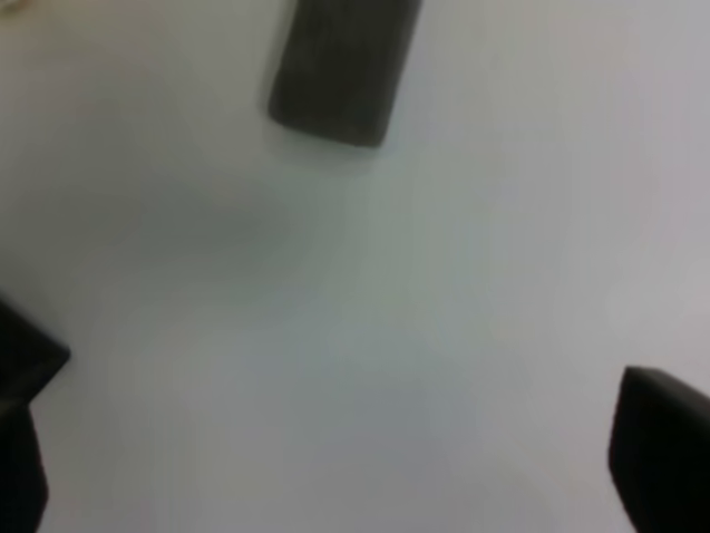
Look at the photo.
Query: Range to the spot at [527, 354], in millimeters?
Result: That's 323 millimeters.
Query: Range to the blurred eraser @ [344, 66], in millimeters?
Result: About 309 millimeters.
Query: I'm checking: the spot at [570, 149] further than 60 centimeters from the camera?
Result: no
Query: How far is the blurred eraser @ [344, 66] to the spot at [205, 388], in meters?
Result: I get 0.166 meters.
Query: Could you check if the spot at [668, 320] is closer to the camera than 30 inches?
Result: yes
